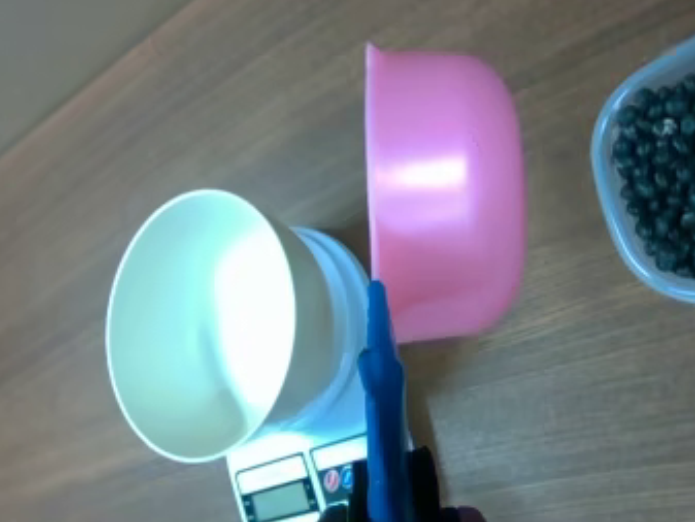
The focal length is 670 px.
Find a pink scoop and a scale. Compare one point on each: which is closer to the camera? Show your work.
Pink scoop: pixel (446, 190), depth ≈ 13.7 cm
Scale: pixel (291, 467), depth ≈ 46.2 cm
Compare the depths: 13.7 < 46.2
Closer: pink scoop
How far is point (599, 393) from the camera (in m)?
0.380
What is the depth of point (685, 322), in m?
0.359
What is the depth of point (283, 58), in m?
0.531
